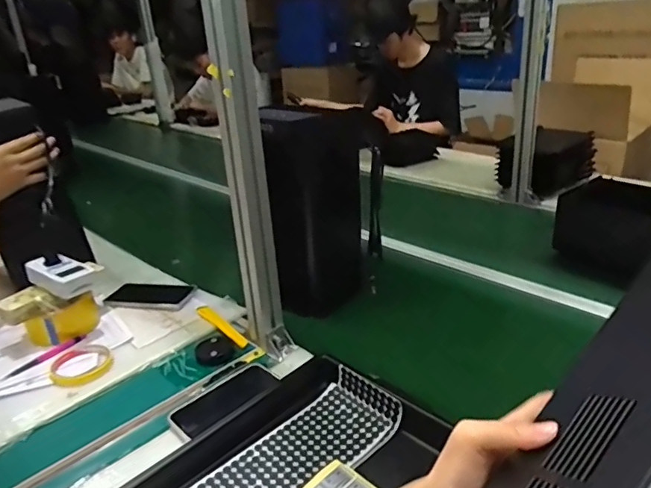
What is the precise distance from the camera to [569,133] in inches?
57.20

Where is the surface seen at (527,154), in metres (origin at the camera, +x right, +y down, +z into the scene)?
(0.550, -0.243, 1.370)

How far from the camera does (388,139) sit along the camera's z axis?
6.493 ft

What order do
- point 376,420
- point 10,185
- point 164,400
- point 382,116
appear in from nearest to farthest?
1. point 376,420
2. point 164,400
3. point 10,185
4. point 382,116

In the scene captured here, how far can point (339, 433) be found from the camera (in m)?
0.643

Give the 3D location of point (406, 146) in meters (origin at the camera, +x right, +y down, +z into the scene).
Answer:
(0.311, -0.373, 1.957)

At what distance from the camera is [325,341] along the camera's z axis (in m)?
0.891

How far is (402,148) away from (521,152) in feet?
2.137

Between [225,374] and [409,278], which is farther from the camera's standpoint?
[409,278]

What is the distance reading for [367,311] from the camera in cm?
91.2

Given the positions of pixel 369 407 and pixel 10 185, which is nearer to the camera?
pixel 369 407

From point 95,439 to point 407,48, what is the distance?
175.5 centimetres

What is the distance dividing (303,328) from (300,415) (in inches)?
9.04

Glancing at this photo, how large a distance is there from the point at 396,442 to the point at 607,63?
197.0 centimetres

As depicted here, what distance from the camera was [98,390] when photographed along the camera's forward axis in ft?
2.580

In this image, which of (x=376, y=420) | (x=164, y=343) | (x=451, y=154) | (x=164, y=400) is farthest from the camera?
(x=451, y=154)

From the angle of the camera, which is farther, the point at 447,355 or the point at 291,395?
the point at 447,355

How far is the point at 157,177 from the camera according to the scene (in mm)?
2122

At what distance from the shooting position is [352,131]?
3.406 feet

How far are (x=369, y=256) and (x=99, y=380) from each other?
1.535ft

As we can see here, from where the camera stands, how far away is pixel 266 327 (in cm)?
83.8

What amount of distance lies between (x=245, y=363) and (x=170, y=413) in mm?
144

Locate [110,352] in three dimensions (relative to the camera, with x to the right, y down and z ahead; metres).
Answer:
(-0.346, 0.175, 0.861)
